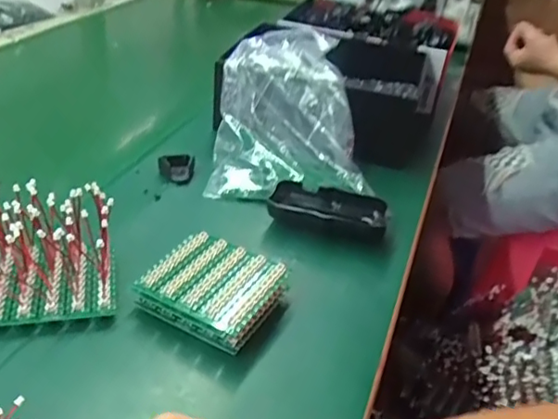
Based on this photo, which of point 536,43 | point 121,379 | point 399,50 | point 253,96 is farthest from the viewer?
point 536,43

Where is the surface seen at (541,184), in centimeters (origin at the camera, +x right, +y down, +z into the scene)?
(47.3, -4.4, 102.6)

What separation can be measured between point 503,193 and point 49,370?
0.885 metres

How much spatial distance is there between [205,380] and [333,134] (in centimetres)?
30.8

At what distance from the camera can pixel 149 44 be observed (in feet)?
5.399

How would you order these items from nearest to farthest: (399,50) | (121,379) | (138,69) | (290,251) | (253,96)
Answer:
(121,379) → (290,251) → (253,96) → (399,50) → (138,69)

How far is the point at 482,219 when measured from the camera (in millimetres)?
1041

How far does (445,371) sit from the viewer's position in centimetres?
80.4

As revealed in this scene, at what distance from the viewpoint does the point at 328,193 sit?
55.8 centimetres

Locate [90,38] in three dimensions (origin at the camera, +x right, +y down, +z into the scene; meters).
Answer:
(-0.401, -0.363, 1.211)

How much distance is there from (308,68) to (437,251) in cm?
61.5

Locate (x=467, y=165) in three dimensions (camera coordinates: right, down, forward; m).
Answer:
(0.345, -0.081, 1.043)

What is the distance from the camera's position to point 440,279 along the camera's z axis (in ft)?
3.807

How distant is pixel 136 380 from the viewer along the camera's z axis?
0.379 m

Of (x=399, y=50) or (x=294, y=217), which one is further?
(x=399, y=50)

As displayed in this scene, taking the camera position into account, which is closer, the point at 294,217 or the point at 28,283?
the point at 28,283

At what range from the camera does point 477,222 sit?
3.441ft

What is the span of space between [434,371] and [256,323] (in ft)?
1.625

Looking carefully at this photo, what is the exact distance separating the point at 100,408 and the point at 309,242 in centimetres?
23.1

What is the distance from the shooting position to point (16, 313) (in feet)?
1.309

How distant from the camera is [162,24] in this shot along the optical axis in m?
1.604

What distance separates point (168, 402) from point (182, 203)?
0.239 m

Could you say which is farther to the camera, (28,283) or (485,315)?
(485,315)
